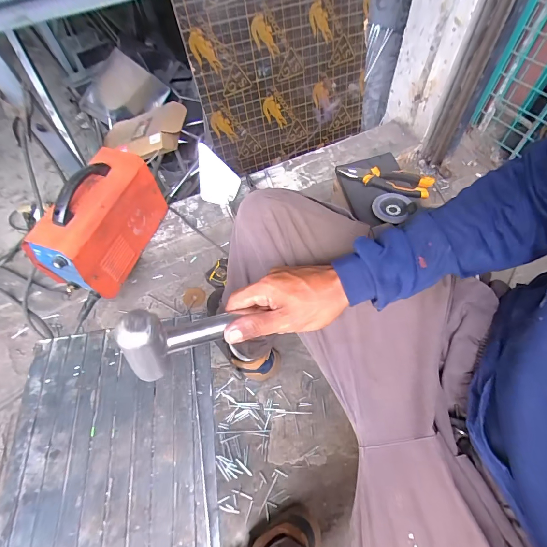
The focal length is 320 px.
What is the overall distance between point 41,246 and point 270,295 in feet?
2.026

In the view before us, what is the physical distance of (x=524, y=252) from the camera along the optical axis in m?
0.306

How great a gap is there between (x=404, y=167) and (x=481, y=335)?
2.951ft

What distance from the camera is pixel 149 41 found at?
1606 mm

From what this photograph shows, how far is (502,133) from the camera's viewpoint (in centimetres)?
105.3

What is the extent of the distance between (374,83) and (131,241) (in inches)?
37.97

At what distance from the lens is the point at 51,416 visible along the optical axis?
0.408m

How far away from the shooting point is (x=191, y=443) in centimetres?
38.2

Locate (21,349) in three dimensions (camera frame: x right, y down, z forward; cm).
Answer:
(-70.2, 21.2, 87.7)

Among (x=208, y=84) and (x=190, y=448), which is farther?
(x=208, y=84)

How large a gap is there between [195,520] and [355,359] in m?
0.248

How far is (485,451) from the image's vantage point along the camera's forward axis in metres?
0.298

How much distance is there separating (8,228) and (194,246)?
1094 mm

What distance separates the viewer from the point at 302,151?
1134mm

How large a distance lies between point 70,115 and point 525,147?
7.171 feet

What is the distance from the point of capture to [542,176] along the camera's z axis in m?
0.273

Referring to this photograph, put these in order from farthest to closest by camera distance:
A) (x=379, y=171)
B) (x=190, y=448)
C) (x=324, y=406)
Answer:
(x=324, y=406) → (x=379, y=171) → (x=190, y=448)

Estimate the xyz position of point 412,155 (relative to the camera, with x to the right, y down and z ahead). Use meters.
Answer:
(0.478, -0.405, 1.081)

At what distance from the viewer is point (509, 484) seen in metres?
0.283

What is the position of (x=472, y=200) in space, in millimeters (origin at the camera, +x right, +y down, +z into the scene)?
(198, -73, 313)

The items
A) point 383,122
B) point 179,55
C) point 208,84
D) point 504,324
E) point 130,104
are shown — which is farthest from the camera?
point 179,55

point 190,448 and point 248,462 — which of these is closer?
point 190,448

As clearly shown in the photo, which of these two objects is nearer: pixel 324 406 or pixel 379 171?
pixel 379 171
